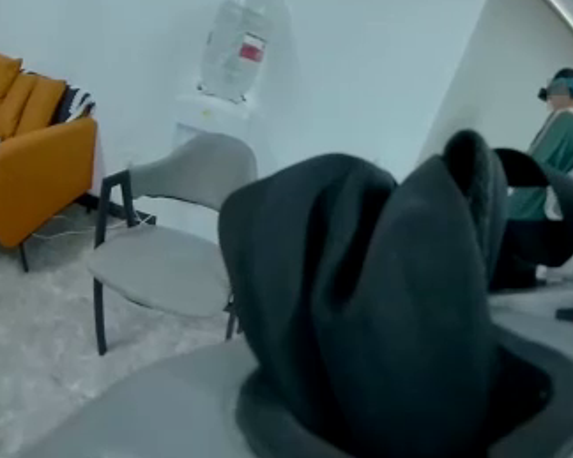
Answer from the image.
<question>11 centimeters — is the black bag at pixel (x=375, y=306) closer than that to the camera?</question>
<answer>Yes</answer>
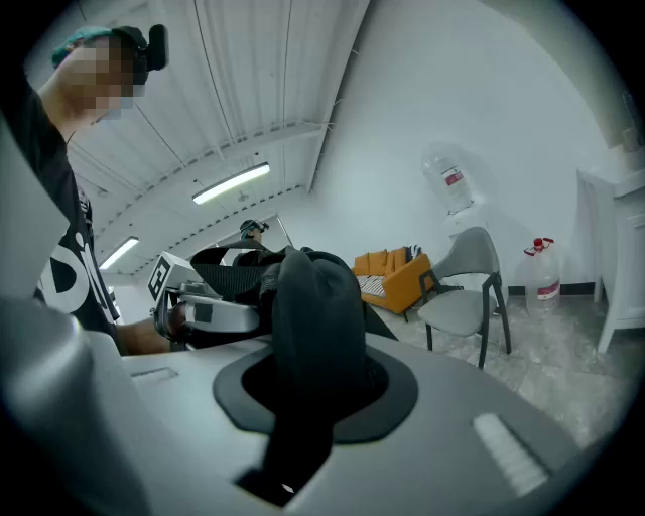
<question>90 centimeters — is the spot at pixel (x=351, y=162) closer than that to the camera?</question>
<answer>No</answer>
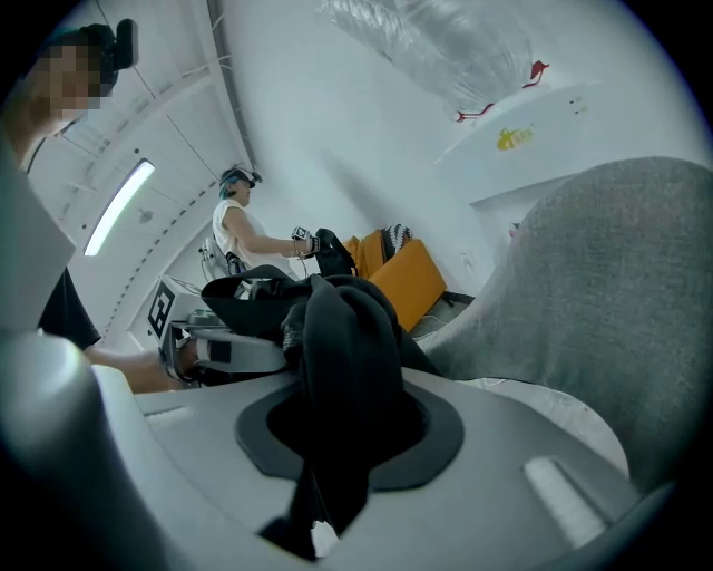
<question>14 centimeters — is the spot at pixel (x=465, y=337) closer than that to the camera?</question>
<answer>No</answer>
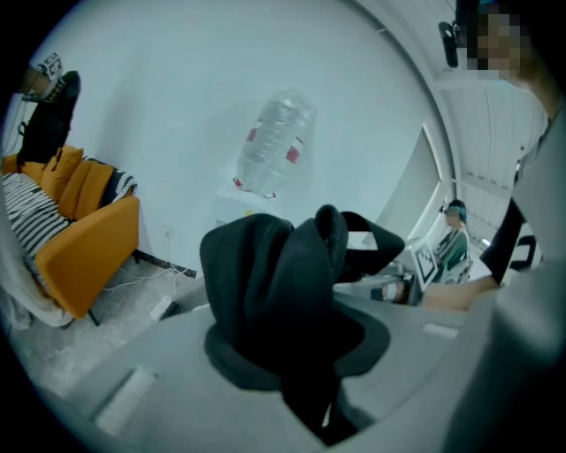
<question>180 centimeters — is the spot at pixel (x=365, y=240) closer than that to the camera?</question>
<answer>Yes</answer>
